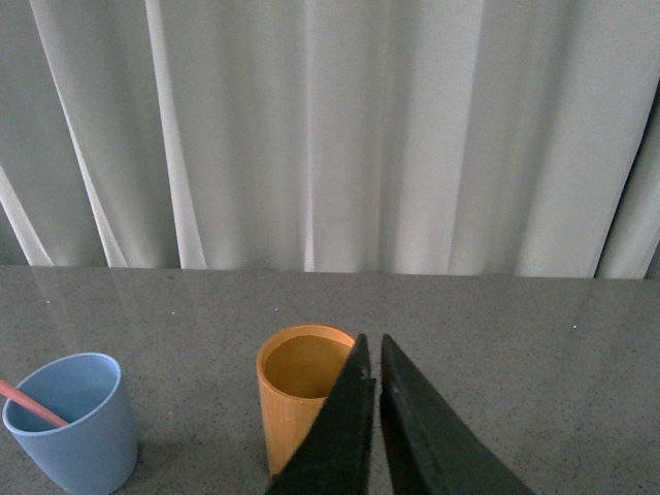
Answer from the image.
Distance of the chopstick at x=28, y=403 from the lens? Close to 12.0 in.
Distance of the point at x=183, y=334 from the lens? Close to 20.8 in.
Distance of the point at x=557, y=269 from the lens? Close to 25.2 in.
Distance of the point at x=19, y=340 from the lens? Close to 20.7 in.
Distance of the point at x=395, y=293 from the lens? Close to 23.7 in.
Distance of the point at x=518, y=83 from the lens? Close to 20.3 in.
